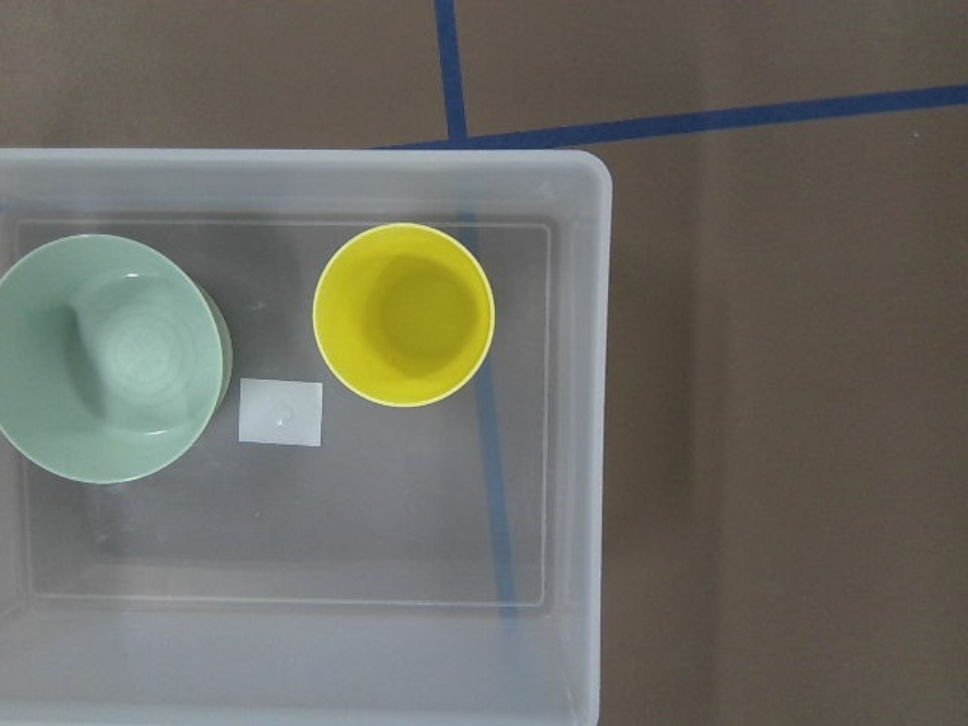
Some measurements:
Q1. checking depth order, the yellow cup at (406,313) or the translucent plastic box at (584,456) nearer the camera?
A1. The translucent plastic box.

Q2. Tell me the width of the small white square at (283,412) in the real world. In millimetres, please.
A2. 47 mm.

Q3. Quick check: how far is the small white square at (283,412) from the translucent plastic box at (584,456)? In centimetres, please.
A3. 17.6 cm.

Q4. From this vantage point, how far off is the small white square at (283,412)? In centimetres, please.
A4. 38.6 cm.

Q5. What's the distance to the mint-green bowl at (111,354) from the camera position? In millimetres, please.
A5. 385 mm.

